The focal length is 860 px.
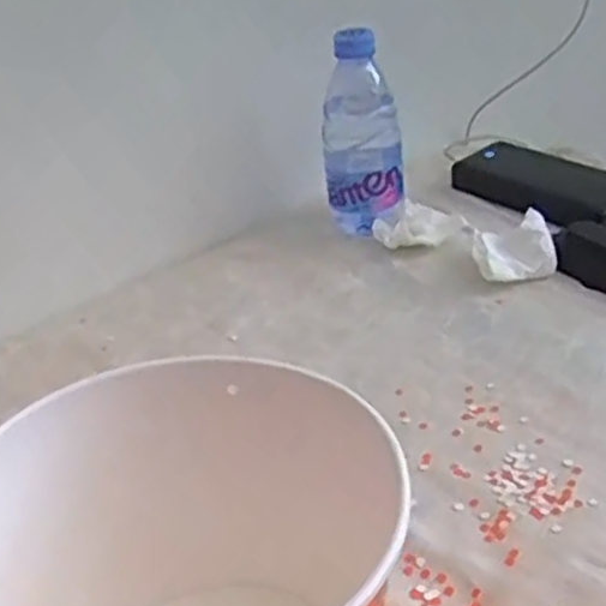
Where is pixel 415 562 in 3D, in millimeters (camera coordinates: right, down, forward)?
(56, 129, 423)

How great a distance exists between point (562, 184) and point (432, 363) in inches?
10.01

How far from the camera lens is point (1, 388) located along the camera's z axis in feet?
1.94

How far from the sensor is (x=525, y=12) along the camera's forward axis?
1041mm

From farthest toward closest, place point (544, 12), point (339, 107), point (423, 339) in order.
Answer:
1. point (544, 12)
2. point (339, 107)
3. point (423, 339)

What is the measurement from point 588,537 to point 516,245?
0.28 metres

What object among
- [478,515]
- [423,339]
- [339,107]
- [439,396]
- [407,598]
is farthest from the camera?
[339,107]

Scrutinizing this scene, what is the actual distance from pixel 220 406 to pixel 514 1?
2.768 feet

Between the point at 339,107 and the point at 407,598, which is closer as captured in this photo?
the point at 407,598

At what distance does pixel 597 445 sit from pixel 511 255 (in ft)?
0.65

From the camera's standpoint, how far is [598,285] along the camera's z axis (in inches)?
24.71

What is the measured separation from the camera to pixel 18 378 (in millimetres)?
601

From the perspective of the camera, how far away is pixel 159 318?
656 millimetres

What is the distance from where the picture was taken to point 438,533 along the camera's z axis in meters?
0.44

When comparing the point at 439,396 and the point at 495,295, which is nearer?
the point at 439,396

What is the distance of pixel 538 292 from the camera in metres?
0.63

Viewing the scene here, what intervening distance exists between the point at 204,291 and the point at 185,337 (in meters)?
0.06

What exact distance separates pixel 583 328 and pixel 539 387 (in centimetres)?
7.3

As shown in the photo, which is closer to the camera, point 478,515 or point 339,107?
point 478,515

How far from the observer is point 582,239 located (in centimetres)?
63.4

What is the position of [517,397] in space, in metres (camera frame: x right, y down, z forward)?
(0.133, 0.059, 0.530)

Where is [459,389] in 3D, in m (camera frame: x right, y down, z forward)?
(0.099, 0.055, 0.545)

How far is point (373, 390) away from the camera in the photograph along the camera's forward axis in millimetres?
544
